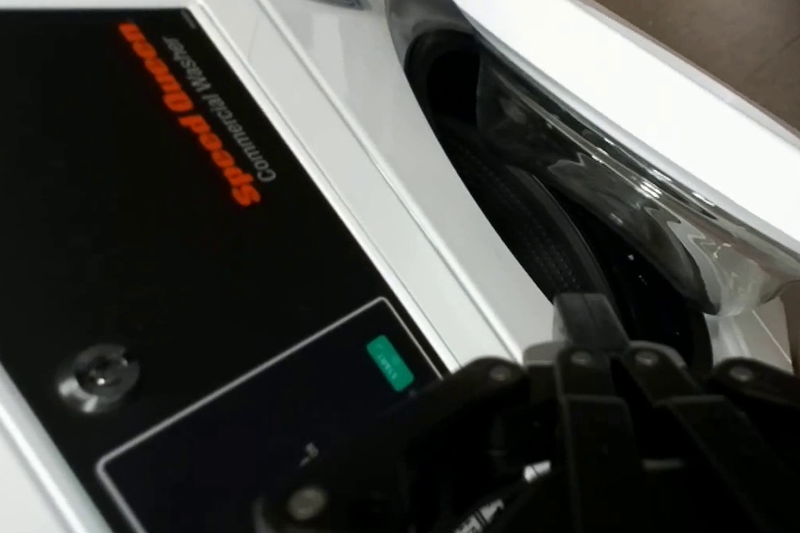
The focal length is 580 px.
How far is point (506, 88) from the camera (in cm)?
43.4
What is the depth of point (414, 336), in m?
0.253
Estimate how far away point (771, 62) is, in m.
0.909
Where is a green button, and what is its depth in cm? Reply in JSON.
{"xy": [390, 362], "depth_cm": 23.9}
